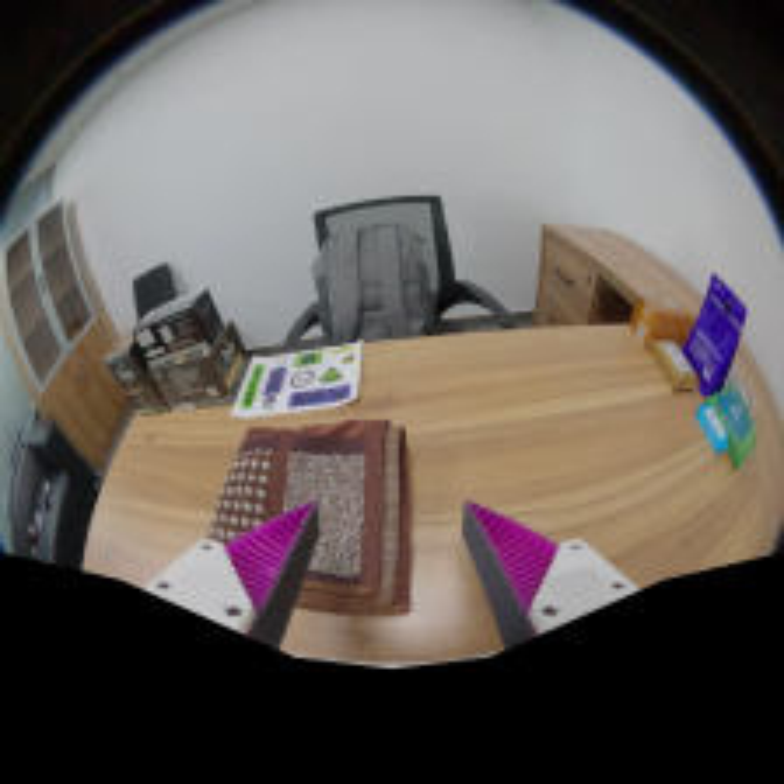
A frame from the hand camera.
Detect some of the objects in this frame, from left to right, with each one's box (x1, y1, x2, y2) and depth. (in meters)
black office chair: [133, 262, 175, 318]; 1.267 m
black cardboard box: [136, 290, 224, 360]; 0.333 m
black cardboard box: [150, 322, 248, 410]; 0.381 m
brown folded cloth: [206, 420, 388, 595]; 0.268 m
white paper sheet: [231, 343, 360, 420]; 0.438 m
black office chair: [287, 196, 514, 346]; 0.849 m
brown folded cloth: [298, 427, 410, 616]; 0.200 m
gray backpack: [312, 224, 434, 343]; 0.788 m
wooden drawer cabinet: [536, 228, 637, 326]; 0.858 m

